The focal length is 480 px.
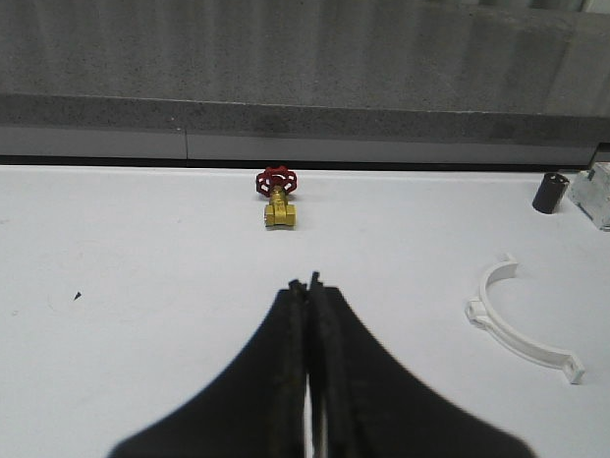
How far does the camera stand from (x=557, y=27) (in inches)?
44.78

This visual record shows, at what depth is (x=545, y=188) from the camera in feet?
1.982

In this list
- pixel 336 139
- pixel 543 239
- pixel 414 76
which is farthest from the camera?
pixel 414 76

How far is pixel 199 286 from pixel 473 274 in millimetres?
292

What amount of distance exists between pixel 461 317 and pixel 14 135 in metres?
0.563

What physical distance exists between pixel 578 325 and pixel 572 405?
0.098 meters

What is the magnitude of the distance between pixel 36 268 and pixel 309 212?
0.299 meters

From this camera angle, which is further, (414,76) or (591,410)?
(414,76)

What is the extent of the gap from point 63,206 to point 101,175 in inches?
2.96

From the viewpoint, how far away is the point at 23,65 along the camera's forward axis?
2.062ft

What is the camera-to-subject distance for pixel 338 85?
68.3 centimetres

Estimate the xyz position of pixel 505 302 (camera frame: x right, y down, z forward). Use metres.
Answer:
(0.204, 0.074, 0.498)

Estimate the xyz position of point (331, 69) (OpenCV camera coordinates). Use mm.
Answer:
(41, -248, 739)

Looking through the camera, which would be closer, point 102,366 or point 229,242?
point 102,366

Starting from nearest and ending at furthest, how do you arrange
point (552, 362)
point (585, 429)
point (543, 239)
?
1. point (585, 429)
2. point (552, 362)
3. point (543, 239)

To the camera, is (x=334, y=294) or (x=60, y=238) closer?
(x=334, y=294)

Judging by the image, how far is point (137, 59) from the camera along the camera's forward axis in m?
0.685

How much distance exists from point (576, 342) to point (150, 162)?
1.753 feet

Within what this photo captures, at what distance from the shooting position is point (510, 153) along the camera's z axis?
0.699 metres

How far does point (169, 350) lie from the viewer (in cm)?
41.9

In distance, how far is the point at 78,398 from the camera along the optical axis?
377mm

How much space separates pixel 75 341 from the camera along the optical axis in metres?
0.418

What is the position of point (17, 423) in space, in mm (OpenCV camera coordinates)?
(-209, 141, 358)
